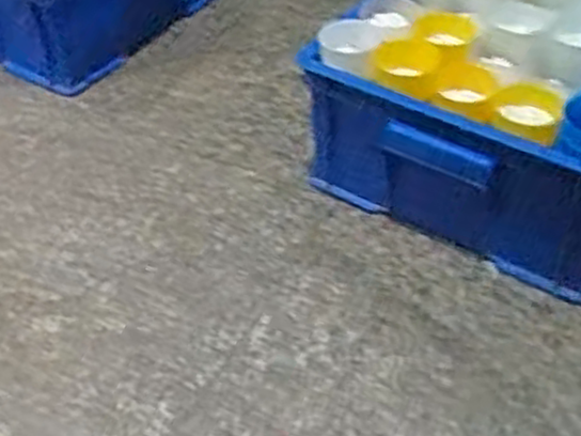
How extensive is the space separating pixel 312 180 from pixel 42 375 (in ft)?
1.14

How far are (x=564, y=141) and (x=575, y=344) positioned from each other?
0.19m

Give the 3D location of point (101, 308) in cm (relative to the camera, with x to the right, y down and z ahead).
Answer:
(-18.2, 8.7, 81.9)

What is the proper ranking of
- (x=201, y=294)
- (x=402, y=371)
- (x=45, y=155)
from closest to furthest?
(x=402, y=371) < (x=201, y=294) < (x=45, y=155)

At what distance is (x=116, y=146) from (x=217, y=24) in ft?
0.93

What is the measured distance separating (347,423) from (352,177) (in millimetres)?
288

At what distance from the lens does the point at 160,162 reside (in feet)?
3.15

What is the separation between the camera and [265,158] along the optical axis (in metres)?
0.96

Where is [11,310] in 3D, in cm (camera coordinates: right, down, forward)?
(-26.9, 8.8, 82.1)

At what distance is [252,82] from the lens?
3.506 ft

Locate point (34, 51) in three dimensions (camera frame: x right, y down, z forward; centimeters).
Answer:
(-32.9, -21.4, 107.0)

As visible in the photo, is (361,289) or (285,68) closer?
(361,289)

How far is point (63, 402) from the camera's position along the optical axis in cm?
74.7

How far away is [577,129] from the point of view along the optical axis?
0.71 m

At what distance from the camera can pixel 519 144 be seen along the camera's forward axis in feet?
2.37

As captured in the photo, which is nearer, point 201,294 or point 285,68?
point 201,294

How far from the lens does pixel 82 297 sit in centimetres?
83.1

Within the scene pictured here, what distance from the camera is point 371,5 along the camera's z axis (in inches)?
33.81

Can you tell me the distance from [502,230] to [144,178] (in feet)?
1.31

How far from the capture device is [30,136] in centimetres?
101.5

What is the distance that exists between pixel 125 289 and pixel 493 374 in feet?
1.19

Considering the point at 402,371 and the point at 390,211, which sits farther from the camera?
the point at 390,211

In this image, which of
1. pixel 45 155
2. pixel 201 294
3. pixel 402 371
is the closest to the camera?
pixel 402 371
